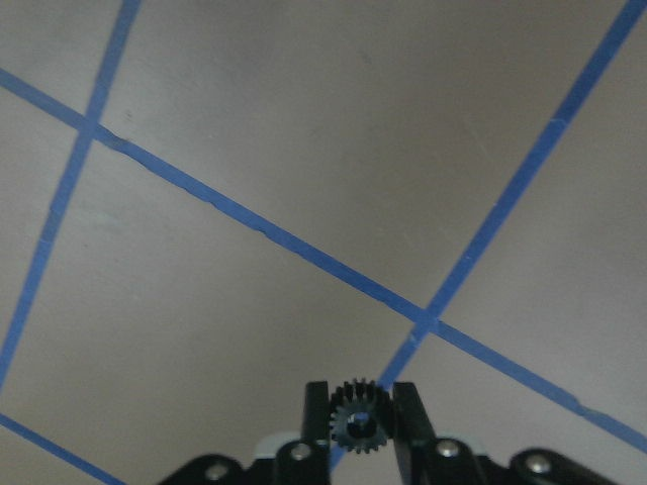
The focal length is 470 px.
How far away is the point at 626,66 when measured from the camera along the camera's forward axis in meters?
0.24

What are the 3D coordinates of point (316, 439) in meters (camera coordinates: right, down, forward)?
(-0.003, 0.052, 0.121)

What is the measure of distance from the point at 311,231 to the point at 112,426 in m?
0.22

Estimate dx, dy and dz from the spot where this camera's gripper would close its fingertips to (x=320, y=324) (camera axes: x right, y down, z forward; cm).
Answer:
(-1.6, -0.5, 14.2)

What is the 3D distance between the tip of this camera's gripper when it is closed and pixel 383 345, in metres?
0.14

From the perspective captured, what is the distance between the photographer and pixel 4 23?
277mm

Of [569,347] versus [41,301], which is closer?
[569,347]

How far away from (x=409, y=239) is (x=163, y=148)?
0.523 feet

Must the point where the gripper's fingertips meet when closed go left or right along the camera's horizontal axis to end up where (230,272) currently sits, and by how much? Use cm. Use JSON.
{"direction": "left", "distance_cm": 7.4}

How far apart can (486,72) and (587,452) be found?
0.812 feet

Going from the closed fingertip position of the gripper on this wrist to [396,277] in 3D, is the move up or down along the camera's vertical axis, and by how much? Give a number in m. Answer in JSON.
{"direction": "up", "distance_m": 0.037}

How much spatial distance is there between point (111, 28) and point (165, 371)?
22.2cm

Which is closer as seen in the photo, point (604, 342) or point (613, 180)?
point (613, 180)

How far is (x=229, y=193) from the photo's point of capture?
28.7 cm

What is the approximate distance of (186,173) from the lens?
0.941 ft

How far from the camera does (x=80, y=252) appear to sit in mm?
311

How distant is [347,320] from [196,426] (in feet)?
0.46

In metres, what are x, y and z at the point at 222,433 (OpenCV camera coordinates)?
(-0.076, 0.139, 0.334)

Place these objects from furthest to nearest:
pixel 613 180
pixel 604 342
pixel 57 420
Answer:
pixel 57 420, pixel 604 342, pixel 613 180

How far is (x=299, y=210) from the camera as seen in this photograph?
0.28 meters

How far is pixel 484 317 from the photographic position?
0.29 meters

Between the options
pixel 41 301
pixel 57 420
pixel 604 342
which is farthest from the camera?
pixel 57 420

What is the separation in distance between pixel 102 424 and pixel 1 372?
0.280 feet

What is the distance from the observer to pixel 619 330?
0.911ft

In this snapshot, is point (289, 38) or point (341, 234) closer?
point (289, 38)

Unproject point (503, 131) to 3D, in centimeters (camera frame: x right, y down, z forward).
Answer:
(9.6, -5.9, 25.7)

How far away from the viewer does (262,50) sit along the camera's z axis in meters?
0.26
